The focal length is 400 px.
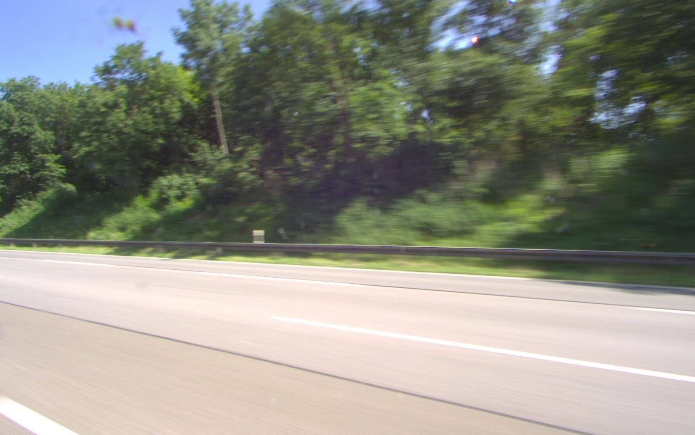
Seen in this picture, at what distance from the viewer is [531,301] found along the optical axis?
8.02m

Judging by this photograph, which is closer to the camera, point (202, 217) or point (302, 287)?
point (302, 287)

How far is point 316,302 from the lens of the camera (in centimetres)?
800

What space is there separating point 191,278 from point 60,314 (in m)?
4.98

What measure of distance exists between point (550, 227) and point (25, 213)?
51308mm

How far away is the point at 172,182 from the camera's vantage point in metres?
31.3

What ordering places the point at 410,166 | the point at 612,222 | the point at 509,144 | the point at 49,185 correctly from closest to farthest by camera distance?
the point at 612,222 → the point at 410,166 → the point at 509,144 → the point at 49,185

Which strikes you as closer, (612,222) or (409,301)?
(409,301)

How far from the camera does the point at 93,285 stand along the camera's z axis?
10.2 m

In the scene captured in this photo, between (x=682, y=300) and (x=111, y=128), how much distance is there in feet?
127

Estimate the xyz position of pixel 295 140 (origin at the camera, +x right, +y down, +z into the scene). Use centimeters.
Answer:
(-358, -509, 2770)

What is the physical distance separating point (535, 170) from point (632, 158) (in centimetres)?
393

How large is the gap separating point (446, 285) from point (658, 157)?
1262cm

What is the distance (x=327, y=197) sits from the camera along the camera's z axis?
23.6m

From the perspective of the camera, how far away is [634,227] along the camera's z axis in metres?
14.7

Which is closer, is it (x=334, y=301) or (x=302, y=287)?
(x=334, y=301)

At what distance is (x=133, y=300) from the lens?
26.7ft

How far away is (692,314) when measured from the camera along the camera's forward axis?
692 cm

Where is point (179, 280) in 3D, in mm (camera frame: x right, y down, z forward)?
(-4752, 1704, 11319)

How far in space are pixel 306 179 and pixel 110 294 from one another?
17976 mm

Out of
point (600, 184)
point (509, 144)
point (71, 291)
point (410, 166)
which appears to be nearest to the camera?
point (71, 291)

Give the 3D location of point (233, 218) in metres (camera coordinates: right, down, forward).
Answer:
(-7.26, 0.09, 25.49)

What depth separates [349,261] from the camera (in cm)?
1600
